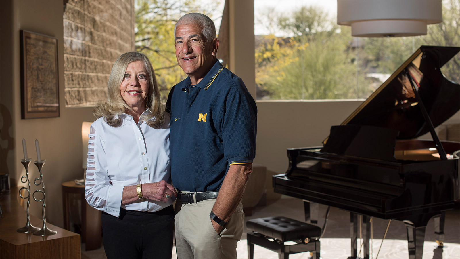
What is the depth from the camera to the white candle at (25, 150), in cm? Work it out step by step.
Opposite edges: (23, 138), (26, 159)
Real size across the line of sight ≈ 13.4 cm
Size in the image = √((26 − 23)² + (159 − 138)²) = 21 px
Focal length ≈ 420 px
Depth = focal length × real size ÷ size in the image = 420 × 13.4 ÷ 21 = 268.0 cm
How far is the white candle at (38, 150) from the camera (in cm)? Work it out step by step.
Opposite edges: (36, 139), (39, 160)
Real size across the line of sight ≈ 13.4 cm
Size in the image = √((39 − 36)² + (160 − 139)²) = 21 px
Depth = focal length × real size ÷ size in the image = 420 × 13.4 ÷ 21 = 268.0 cm
